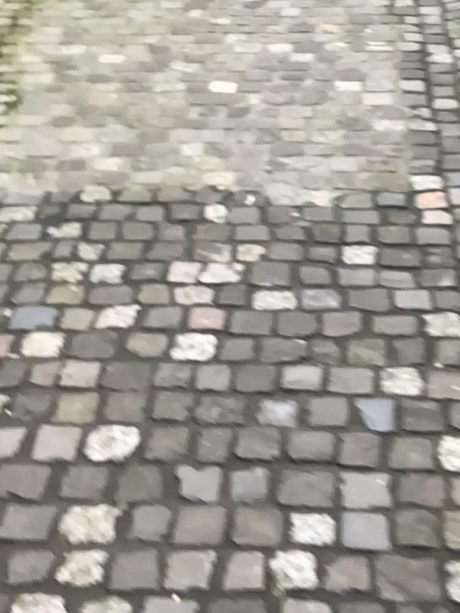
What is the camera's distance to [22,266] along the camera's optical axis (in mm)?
2784

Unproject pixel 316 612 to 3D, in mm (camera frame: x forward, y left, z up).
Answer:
(1860, -141, -496)

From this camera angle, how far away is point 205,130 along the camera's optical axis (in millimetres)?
3453

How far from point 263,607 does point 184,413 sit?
1.71 ft

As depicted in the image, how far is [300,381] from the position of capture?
93.1 inches

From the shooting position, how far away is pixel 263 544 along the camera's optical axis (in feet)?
6.52

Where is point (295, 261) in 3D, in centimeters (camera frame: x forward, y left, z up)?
(277, -16, 11)

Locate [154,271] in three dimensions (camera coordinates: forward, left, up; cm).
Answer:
(274, 18, 9)

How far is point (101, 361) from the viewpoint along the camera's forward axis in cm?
244

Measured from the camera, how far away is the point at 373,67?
12.6 ft

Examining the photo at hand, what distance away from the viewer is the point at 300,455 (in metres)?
2.18

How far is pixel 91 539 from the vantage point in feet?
6.57

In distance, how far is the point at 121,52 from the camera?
406 centimetres
